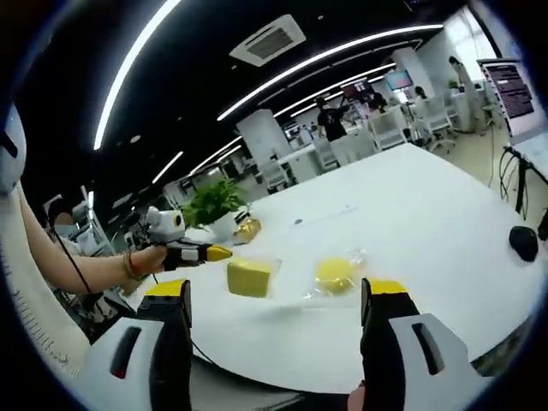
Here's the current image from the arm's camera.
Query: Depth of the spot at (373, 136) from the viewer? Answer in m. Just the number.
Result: 2.39
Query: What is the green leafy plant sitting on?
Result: The plant is sitting on the white table, in a pot.
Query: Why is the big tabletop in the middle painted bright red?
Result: The tabletop isn't red; it is white.
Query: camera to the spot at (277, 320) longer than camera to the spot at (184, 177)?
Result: No
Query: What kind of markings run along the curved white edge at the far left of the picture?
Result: Small dark tick marks
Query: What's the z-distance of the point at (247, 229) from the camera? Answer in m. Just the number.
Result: 0.83
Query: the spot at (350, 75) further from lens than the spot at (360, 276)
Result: Yes
